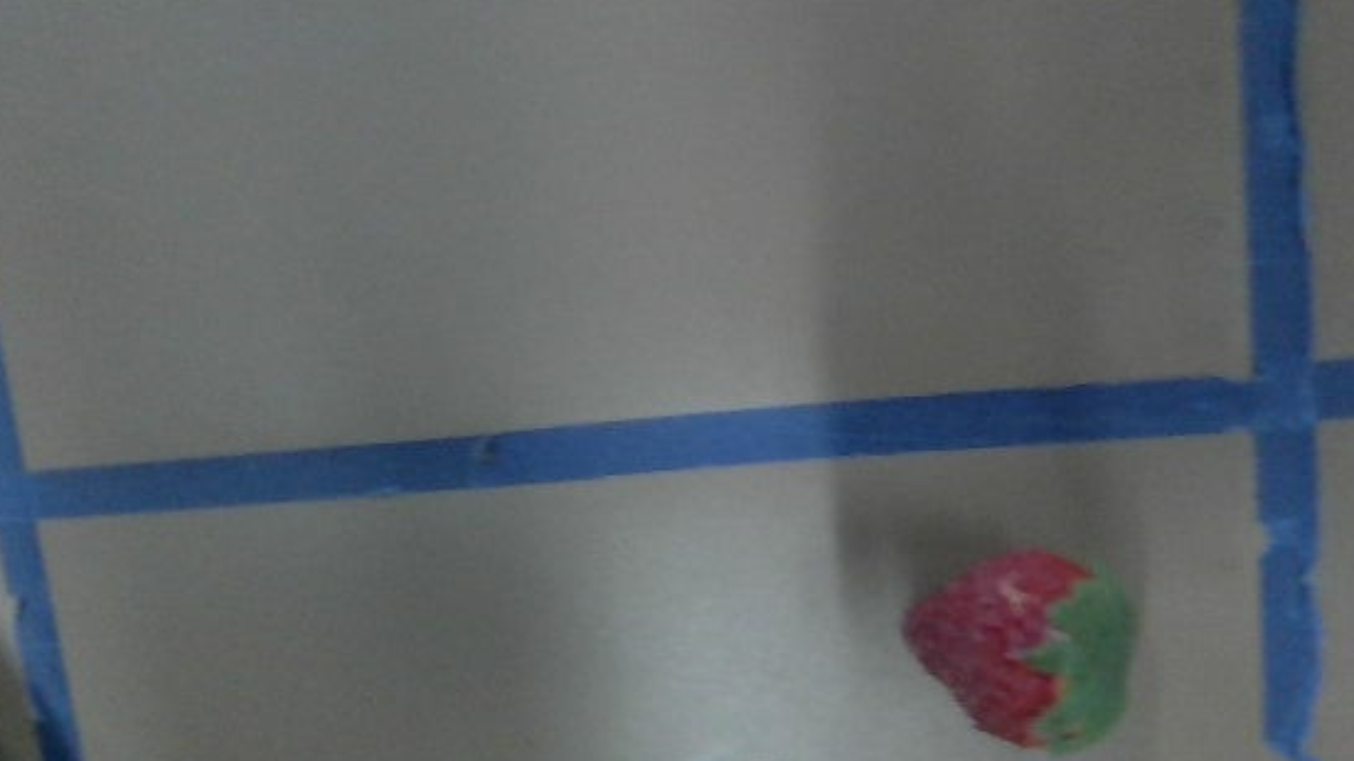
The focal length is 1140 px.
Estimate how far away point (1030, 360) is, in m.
0.194
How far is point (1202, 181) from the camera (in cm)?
18.6
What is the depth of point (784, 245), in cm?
19.7
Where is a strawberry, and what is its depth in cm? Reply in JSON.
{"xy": [1030, 634], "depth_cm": 17.3}
